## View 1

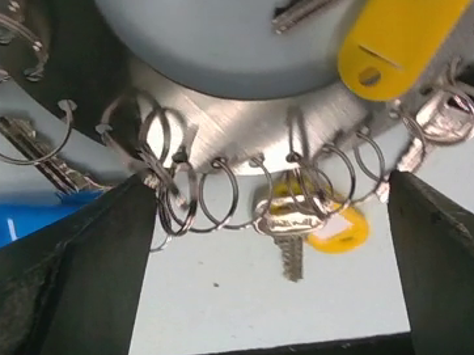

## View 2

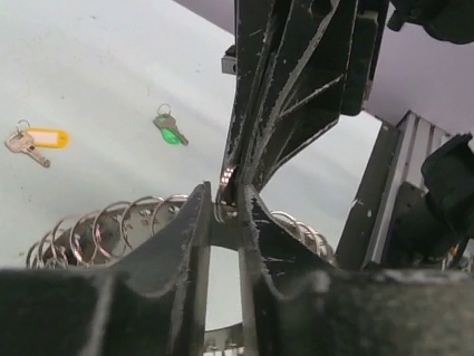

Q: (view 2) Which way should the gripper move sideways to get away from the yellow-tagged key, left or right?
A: Right
